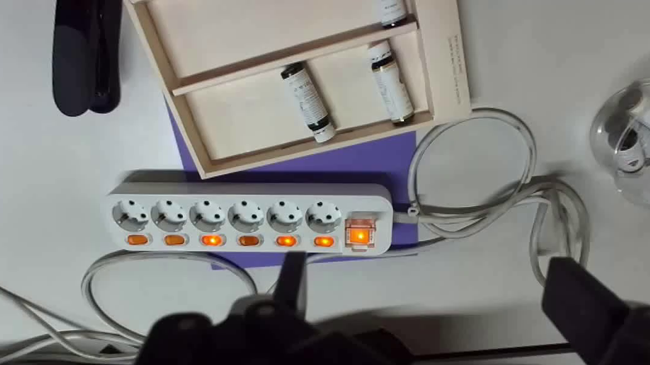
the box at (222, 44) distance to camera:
43 cm
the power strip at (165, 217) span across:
8 cm
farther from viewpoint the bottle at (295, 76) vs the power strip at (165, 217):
the power strip
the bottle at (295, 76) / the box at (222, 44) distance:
8 cm
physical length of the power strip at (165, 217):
32 cm
